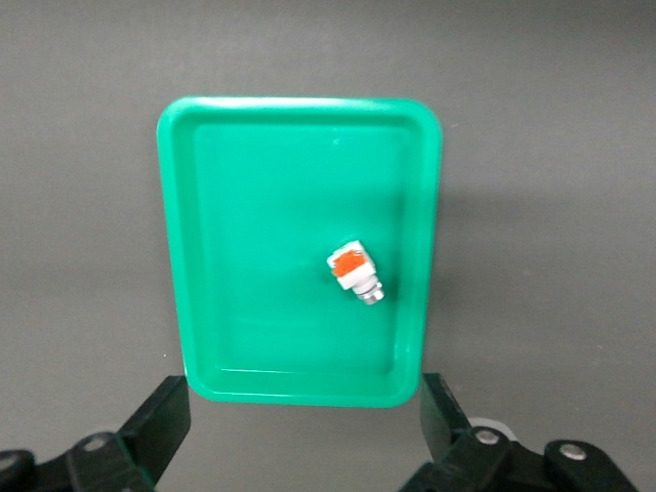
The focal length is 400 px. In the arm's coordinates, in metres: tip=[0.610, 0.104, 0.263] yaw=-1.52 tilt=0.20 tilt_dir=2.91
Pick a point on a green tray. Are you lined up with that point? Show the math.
Green tray: at (185, 256)
Going straight down, the gripper lands at: (334, 239)
Error right in the image ≈ -0.153 m
Error up in the image ≈ -0.010 m
Image right, in the arm's axes = (cos(yaw), sin(yaw)) = (cos(-1.52), sin(-1.52)) = (0.051, -0.999)
Image up, in the arm's axes = (-sin(yaw), cos(yaw)) = (0.999, 0.051)
Move = error right × image right + error up × image up = -0.153 × (0.051, -0.999) + (-0.010) × (0.999, 0.051) = (-0.018, 0.152) m
Goal = tip + move = (0.610, 0.104) + (-0.018, 0.152) = (0.592, 0.256) m
Distance to move = √((-0.018)² + 0.152²) = 0.153 m
Lined up (within 0.02 m)? 0.153 ≥ 0.02, so no
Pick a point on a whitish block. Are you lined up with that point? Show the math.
Whitish block: at (353, 271)
Going straight down, the gripper lands at: (334, 239)
Error right in the image ≈ 0.019 m
Error up in the image ≈ -0.026 m
Image right, in the arm's axes = (cos(yaw), sin(yaw)) = (cos(-1.52), sin(-1.52)) = (0.051, -0.999)
Image up, in the arm's axes = (-sin(yaw), cos(yaw)) = (0.999, 0.051)
Move = error right × image right + error up × image up = 0.019 × (0.051, -0.999) + (-0.026) × (0.999, 0.051) = (-0.025, -0.020) m
Goal = tip + move = (0.610, 0.104) + (-0.025, -0.020) = (0.585, 0.084) m
Distance to move = √((-0.025)² + (-0.020)²) = 0.032 m
Lined up (within 0.02 m)? 0.032 ≥ 0.02, so no
